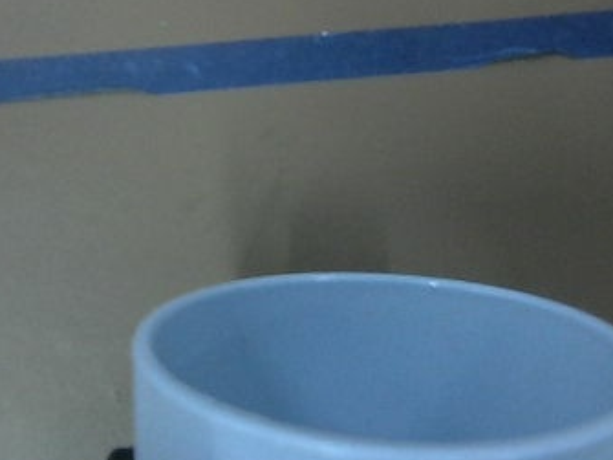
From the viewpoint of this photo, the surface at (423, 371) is 0.172 metres away.
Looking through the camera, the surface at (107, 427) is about 0.183 metres away.
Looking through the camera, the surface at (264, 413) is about 0.164 metres away.
